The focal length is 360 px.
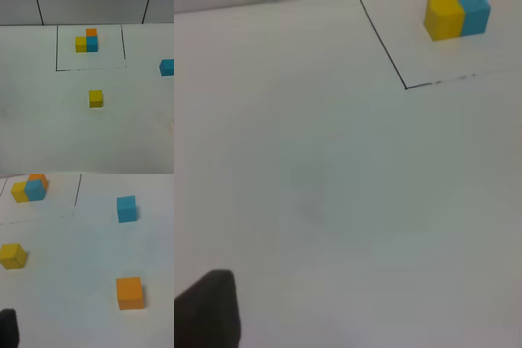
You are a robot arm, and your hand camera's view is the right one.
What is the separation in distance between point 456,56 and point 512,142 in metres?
0.142

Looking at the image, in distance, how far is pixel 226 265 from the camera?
0.321 metres

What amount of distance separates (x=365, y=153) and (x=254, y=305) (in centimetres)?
17.6

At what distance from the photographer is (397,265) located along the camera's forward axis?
0.314 meters

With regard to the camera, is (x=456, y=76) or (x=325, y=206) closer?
(x=325, y=206)

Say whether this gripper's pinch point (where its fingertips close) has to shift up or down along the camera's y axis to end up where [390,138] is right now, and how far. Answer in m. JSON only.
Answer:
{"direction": "up", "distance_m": 0.073}

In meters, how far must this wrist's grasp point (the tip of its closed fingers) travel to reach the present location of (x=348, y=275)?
0.202

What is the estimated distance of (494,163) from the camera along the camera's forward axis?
0.364 metres

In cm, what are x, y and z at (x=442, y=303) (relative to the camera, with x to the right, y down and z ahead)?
(7.8, 10.6, 29.7)

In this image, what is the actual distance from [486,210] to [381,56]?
239mm

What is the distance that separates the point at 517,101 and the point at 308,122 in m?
0.243

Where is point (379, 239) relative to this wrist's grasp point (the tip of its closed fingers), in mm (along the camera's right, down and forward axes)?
(16, 25, 209)

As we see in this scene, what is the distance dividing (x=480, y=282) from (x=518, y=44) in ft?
1.063

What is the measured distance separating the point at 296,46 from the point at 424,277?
0.335m

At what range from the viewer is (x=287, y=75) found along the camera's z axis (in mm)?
446

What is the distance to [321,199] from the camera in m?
0.352

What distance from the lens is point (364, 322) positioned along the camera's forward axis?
11.58 inches

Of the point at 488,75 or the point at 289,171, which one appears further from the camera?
the point at 488,75

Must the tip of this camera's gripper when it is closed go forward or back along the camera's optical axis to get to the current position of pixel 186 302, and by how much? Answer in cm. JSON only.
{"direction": "back", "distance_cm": 2.3}

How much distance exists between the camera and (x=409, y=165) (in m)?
0.368

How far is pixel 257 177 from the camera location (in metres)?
0.370

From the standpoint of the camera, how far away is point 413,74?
1.430 feet

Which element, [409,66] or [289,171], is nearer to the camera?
[289,171]

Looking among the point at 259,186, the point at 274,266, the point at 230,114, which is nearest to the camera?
the point at 274,266

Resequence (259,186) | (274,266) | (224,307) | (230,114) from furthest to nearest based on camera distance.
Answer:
(230,114), (259,186), (274,266), (224,307)

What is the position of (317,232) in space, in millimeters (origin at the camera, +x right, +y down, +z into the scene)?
(-28, 53, 333)

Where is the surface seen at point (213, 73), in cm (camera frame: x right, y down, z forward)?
(-16.7, -12.5, 45.4)
